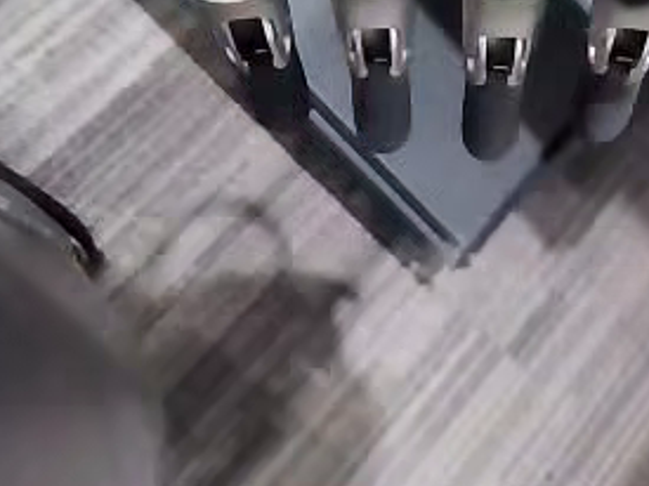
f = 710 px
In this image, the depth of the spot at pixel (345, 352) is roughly 58.7 cm.
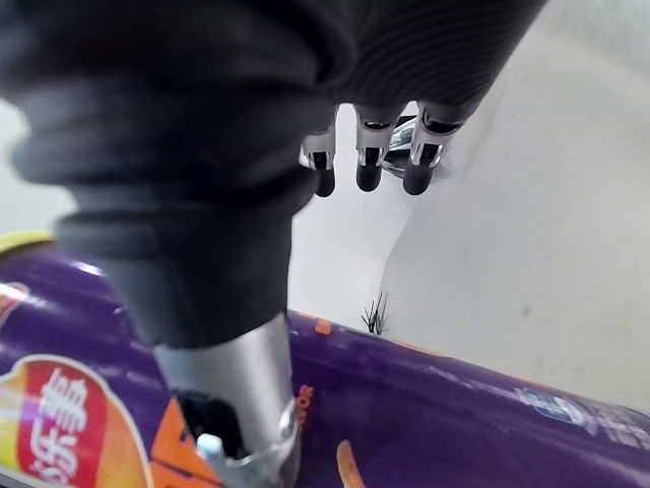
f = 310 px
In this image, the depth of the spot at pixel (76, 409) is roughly 10.8 cm.
